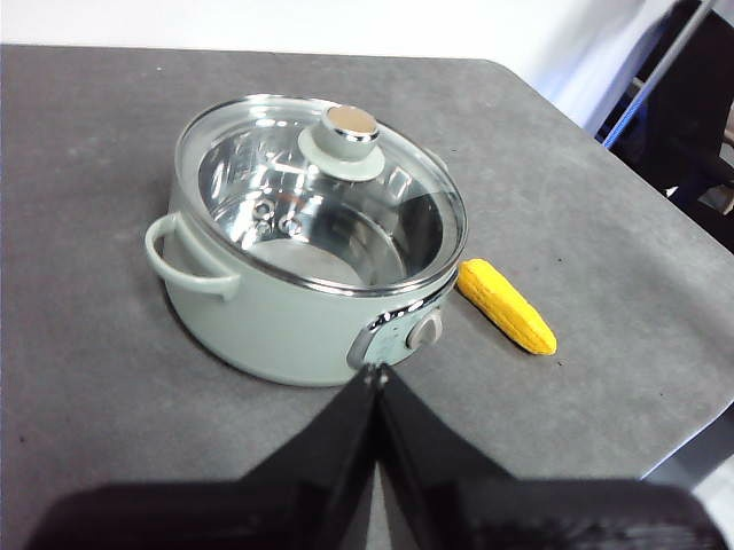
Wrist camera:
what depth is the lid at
About 53 centimetres.

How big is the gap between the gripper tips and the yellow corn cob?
About 44 centimetres.

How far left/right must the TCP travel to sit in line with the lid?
Left: 6 centimetres.

